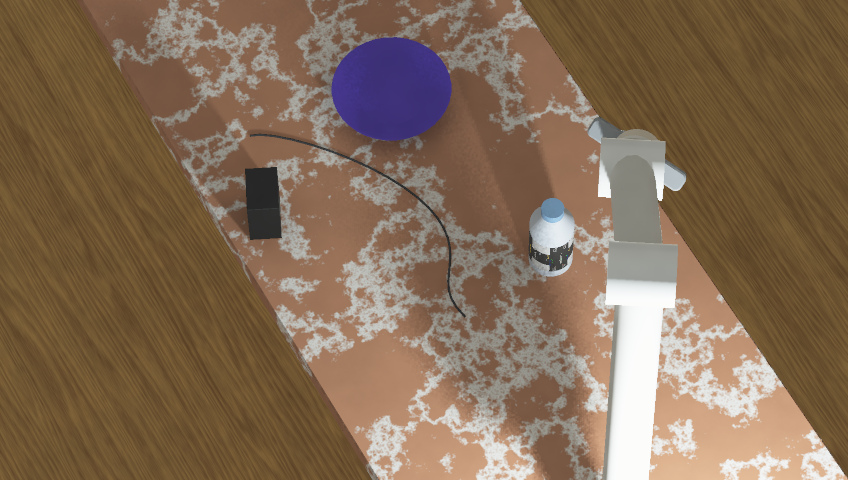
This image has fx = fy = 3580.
The bottle at [551, 238] vs point [215, 235]: is the first one farther from the camera?
Options: Yes | No
No
From this vantage point, how far off is the box at [263, 203]?
Options: 847 cm | 471 cm
471 cm
How far does the camera sit from the plate at [391, 88]?
Options: 112 cm | 54 cm | 489 cm | 234 cm
489 cm
Is point [435, 93] less than 680 cm out from the lens?
Options: No | Yes
Yes
How much distance separates the camera from point [578, 275]?
Options: 1009 cm | 224 cm | 105 cm | 475 cm
475 cm
Depth to point [363, 78], please.
Options: 489 cm | 263 cm
489 cm
how far away is point [622, 422] from the camera in this shot
Options: 423 cm | 617 cm
423 cm
Between the plate at [391, 88] and the box at [263, 203], how far is it?
Options: 60 cm | 29 cm
29 cm
